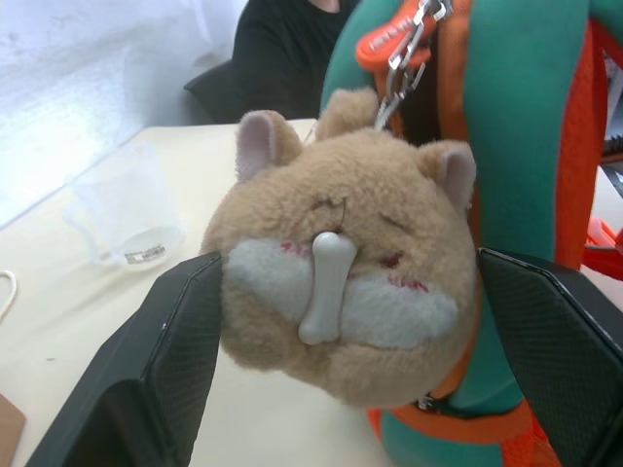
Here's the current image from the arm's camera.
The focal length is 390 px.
Depth to the point at 263,342, please. Answer in m.
0.092

For this image, determine the depth of the tan plush toy at pixel 340,293. Answer in m.
0.088

Depth of the point at 434,238 from the viewer in m?
0.087

please estimate depth for the point at 540,77
Answer in m.
0.091

What's the camera's distance to the point at 322,18 in m?
0.867

Give me the direct distance from the tan plush toy at pixel 340,293 to the point at 540,77. Answer in m.
0.071

Based on this photo, what's the distance between the point at 254,269 and the point at 485,233 in m?
0.066

How far back from the lens is the point at 254,269 in m?
0.092

